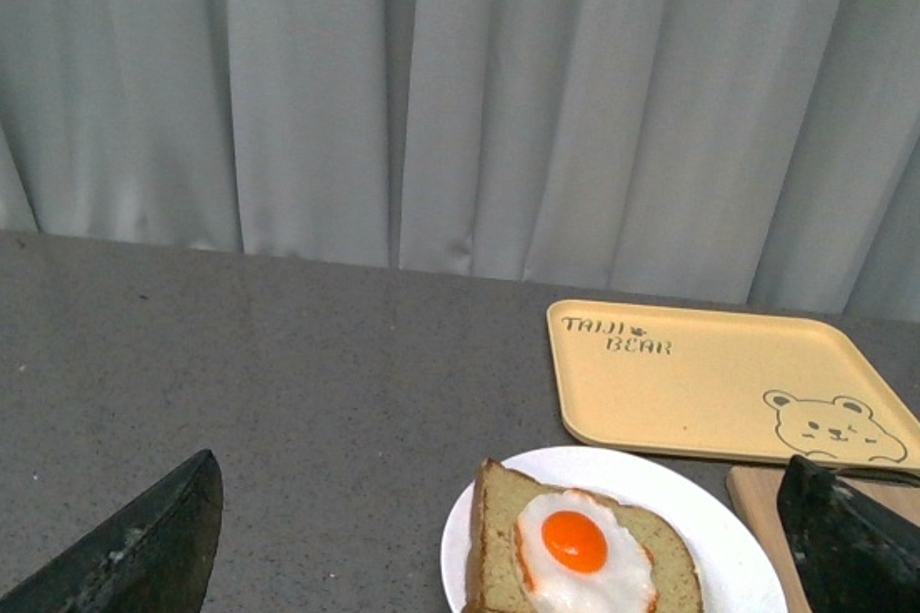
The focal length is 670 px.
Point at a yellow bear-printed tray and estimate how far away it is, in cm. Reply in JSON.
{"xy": [655, 380], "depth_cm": 61.8}
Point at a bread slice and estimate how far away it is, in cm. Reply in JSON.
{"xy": [495, 602], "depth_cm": 35.2}
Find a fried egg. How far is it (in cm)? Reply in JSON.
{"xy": [580, 563], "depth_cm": 36.3}
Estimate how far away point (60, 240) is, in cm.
78.7
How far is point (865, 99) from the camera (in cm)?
63.3
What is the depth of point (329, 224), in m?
0.758
